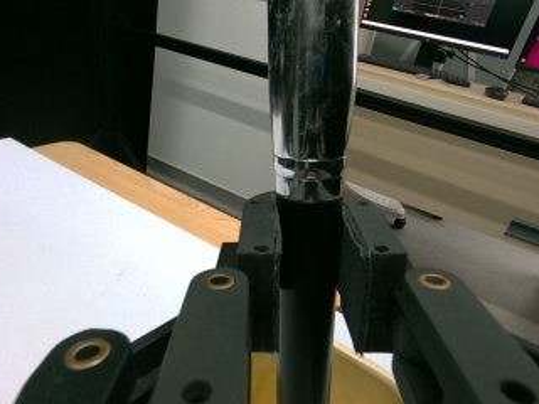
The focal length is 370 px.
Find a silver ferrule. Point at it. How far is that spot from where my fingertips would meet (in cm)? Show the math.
Where the fingertips would meet: pixel (304, 223), depth ≈ 11.2 cm
Silver ferrule: pixel (312, 24), depth ≈ 7.3 cm
Forward = object depth − fingertip depth = 7.3 − 11.2 = -3.9 cm
Right of the fingertips ≈ -0.1 cm
Down from the fingertips ≈ -4.2 cm
Straight-line distance = √(forward² + right² + down²) = √((-3.9)² + (-0.1)² + (-4.2)²) = 5.7 cm
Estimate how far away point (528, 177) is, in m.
1.114
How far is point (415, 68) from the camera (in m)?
1.435
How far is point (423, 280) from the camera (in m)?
0.068
